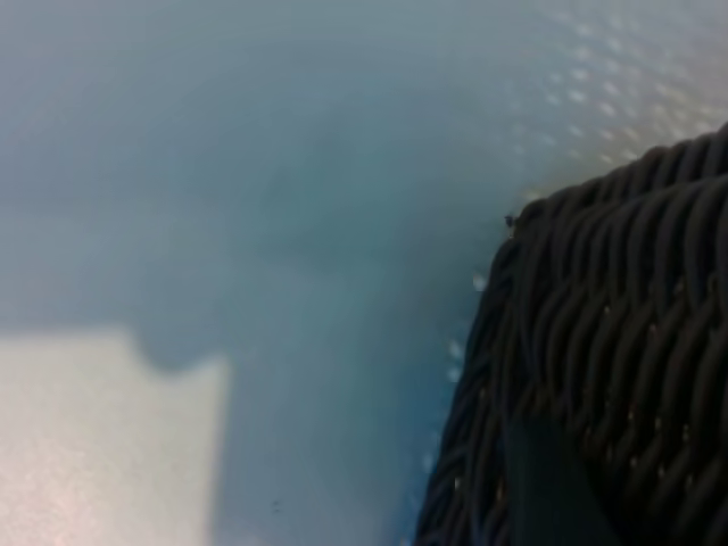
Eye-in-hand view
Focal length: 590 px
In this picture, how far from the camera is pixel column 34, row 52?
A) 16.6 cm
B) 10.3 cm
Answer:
B)
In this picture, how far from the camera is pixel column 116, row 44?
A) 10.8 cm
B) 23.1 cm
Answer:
A)
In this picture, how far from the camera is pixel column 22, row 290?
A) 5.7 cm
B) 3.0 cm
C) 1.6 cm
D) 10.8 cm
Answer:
D)
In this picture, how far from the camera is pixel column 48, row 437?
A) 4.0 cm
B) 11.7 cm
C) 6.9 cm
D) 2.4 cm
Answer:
B)
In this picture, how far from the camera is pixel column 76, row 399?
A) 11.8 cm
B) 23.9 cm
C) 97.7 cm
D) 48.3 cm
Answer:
A)
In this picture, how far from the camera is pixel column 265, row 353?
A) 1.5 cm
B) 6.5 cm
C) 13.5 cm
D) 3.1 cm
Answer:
C)
